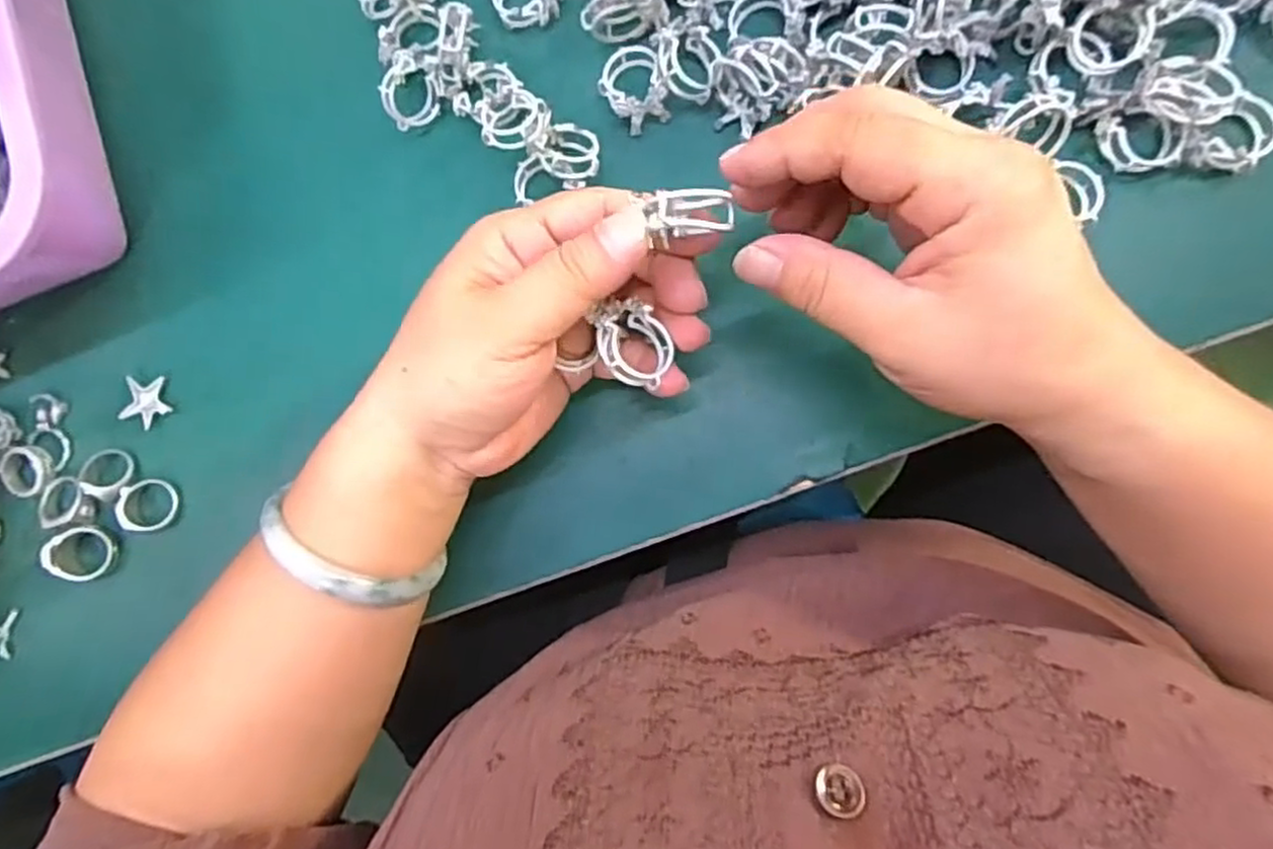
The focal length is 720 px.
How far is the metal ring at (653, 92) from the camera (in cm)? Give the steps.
Edges: (625, 46), (662, 120)
Real size: about 3.4 cm
Size in pixels = sqrt((662 - 625)^2 + (120 - 46)^2) = 83 px
Distance = focal length * real size / size in pixels = 720 * 3.4 / 83 = 29.5 cm
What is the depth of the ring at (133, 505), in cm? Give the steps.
Edges: (114, 505), (180, 505)
Real size: about 3.0 cm
Size in pixels = 180 - 114 = 66 px
Distance = focal length * real size / size in pixels = 720 * 3.0 / 66 = 32.7 cm
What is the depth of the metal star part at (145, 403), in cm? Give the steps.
Edges: (119, 412), (172, 411)
Real size: about 2.4 cm
Size in pixels = sqrt((172 - 119)^2 + (412 - 411)^2) = 53 px
Distance = focal length * real size / size in pixels = 720 * 2.4 / 53 = 32.6 cm
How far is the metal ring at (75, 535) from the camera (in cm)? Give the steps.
Edges: (38, 554), (117, 554)
Real size: about 3.6 cm
Size in pixels = 117 - 38 = 79 px
Distance = focal length * real size / size in pixels = 720 * 3.6 / 79 = 32.8 cm
